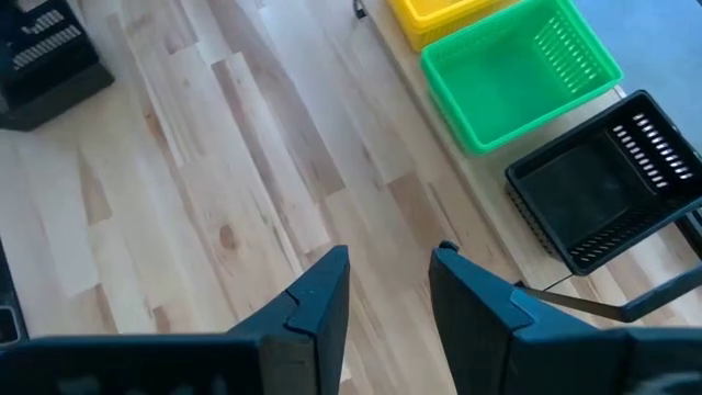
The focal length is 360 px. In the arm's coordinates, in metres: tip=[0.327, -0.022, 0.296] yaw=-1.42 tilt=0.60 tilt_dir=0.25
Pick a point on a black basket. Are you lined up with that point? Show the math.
Black basket: at (608, 182)
Spot straight below the gripper: (383, 277)
Gap right in the image ≈ 0.238 m
Gap up in the image ≈ 0.096 m
Image right, in the arm's axes = (cos(yaw), sin(yaw)) = (cos(-1.42), sin(-1.42)) = (0.150, -0.989)
Image up, in the arm's axes = (-sin(yaw), cos(yaw)) = (0.989, 0.150)
Move = gap right × image right + gap up × image up = 0.238 × (0.150, -0.989) + 0.096 × (0.989, 0.150) = (0.131, -0.221) m
Target = tip + move = (0.327, -0.022) + (0.131, -0.221) = (0.458, -0.243) m
Length of the move = √(0.131² + (-0.221)²) = 0.257 m
Lined up (within 0.02 m)? 0.257 ≥ 0.02, so no
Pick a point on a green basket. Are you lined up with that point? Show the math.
Green basket: at (524, 65)
Spot straight below the gripper: (383, 277)
Gap right in the image ≈ 0.165 m
Gap up in the image ≈ 0.236 m
Image right, in the arm's axes = (cos(yaw), sin(yaw)) = (cos(-1.42), sin(-1.42)) = (0.150, -0.989)
Image up, in the arm's axes = (-sin(yaw), cos(yaw)) = (0.989, 0.150)
Move = gap right × image right + gap up × image up = 0.165 × (0.150, -0.989) + 0.236 × (0.989, 0.150) = (0.258, -0.128) m
Target = tip + move = (0.327, -0.022) + (0.258, -0.128) = (0.585, -0.150) m
Length of the move = √(0.258² + (-0.128)²) = 0.288 m
Lined up (within 0.02 m)? 0.288 ≥ 0.02, so no
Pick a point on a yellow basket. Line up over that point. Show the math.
Yellow basket: at (432, 18)
Spot straight below the gripper: (383, 277)
Gap right in the image ≈ 0.052 m
Gap up in the image ≈ 0.247 m
Image right, in the arm's axes = (cos(yaw), sin(yaw)) = (cos(-1.42), sin(-1.42)) = (0.150, -0.989)
Image up, in the arm's axes = (-sin(yaw), cos(yaw)) = (0.989, 0.150)
Move = gap right × image right + gap up × image up = 0.052 × (0.150, -0.989) + 0.247 × (0.989, 0.150) = (0.252, -0.014) m
Target = tip + move = (0.327, -0.022) + (0.252, -0.014) = (0.579, -0.036) m
Length of the move = √(0.252² + (-0.014)²) = 0.252 m
Lined up before moving (within 0.02 m)? 0.252 ≥ 0.02, so no
